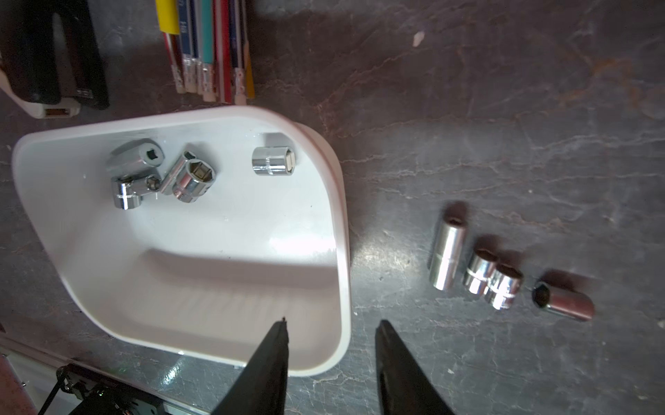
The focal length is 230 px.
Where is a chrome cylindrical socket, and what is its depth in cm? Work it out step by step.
Pixel: (481, 267)
Edges: (470, 292), (488, 250)
Apparent size = sqrt((488 - 470)**2 + (292 - 250)**2) = 46 px
Actual size ~ 3.0 cm
Distance = focal length * actual size / apparent size = 230 * 3.0 / 46 = 15.0 cm
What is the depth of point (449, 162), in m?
0.154
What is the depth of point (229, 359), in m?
0.175
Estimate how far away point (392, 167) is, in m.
0.163
